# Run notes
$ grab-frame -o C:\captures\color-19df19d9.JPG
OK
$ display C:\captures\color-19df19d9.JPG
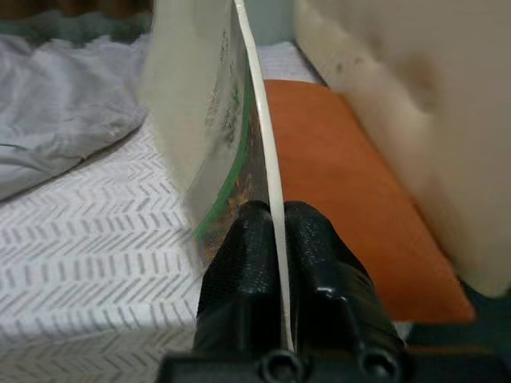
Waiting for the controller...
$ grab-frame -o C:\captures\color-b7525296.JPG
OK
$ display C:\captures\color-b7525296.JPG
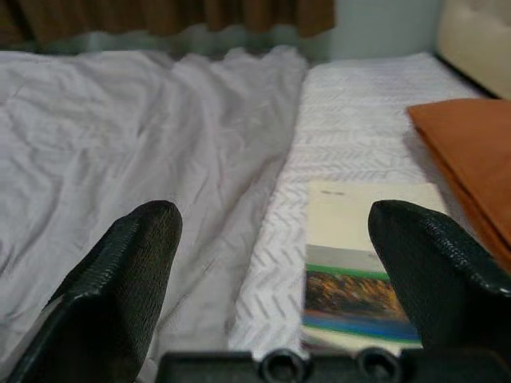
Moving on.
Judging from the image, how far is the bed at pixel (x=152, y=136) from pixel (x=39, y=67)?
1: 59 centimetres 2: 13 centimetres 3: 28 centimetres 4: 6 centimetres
1: 59 centimetres
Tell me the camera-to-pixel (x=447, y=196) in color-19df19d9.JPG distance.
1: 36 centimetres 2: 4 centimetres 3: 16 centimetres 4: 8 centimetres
1: 36 centimetres
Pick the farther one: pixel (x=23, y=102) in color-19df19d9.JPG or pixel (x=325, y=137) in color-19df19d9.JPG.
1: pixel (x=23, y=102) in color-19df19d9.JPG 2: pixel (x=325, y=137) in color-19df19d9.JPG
1: pixel (x=23, y=102) in color-19df19d9.JPG
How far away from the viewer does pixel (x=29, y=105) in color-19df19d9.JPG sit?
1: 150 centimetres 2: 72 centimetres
2: 72 centimetres
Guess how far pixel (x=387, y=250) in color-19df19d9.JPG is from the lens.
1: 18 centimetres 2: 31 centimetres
2: 31 centimetres
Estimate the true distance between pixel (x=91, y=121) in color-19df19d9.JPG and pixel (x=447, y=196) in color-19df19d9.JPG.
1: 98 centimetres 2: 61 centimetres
2: 61 centimetres
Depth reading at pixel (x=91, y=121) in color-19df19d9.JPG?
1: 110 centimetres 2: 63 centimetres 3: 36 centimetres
2: 63 centimetres
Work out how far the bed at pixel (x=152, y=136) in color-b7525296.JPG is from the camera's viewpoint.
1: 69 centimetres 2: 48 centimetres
1: 69 centimetres
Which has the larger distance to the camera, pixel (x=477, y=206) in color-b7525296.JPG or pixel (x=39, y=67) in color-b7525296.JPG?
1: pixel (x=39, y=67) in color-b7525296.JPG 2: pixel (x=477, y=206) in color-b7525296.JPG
1: pixel (x=39, y=67) in color-b7525296.JPG
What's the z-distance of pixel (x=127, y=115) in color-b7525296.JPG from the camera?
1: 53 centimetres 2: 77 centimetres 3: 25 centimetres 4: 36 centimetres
2: 77 centimetres
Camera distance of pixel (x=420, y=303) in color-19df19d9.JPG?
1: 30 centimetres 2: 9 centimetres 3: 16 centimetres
1: 30 centimetres
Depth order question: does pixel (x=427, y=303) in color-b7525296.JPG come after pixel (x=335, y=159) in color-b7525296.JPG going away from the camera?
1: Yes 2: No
2: No
